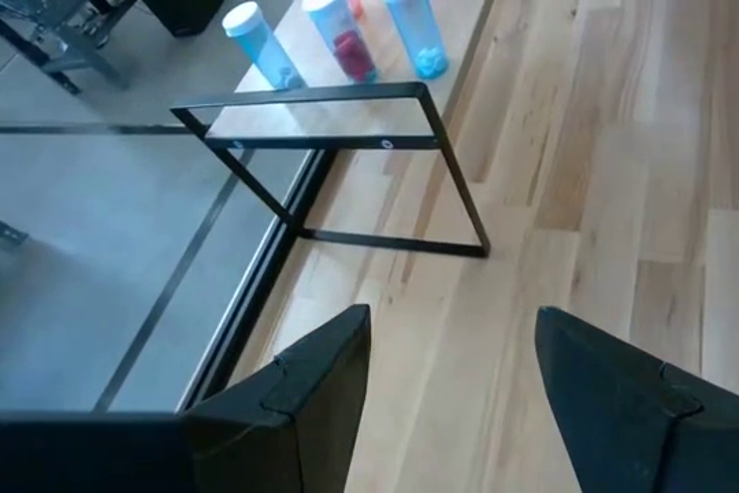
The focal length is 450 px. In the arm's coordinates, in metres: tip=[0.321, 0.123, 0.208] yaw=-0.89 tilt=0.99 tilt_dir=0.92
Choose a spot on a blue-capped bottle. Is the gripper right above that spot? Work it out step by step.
Blue-capped bottle: at (416, 34)
Going straight down, the gripper lands at: (557, 461)
Gap right in the picture: about -0.028 m
Gap up in the picture: about 0.208 m
Picture right, in the arm's axes = (cos(yaw), sin(yaw)) = (cos(-0.89), sin(-0.89)) = (0.629, -0.777)
Picture up, in the arm's axes = (-sin(yaw), cos(yaw)) = (0.777, 0.629)
Move = gap right * picture right + gap up * picture up = -0.028 * (0.629, -0.777) + 0.208 * (0.777, 0.629) = (0.144, 0.153) m
Goal = tip + move = (0.321, 0.123) + (0.144, 0.153) = (0.465, 0.276) m
Distance to move = sqrt(0.144^2 + 0.153^2) = 0.210 m
Lined up (within 0.02 m)? 0.210 >= 0.02, so no
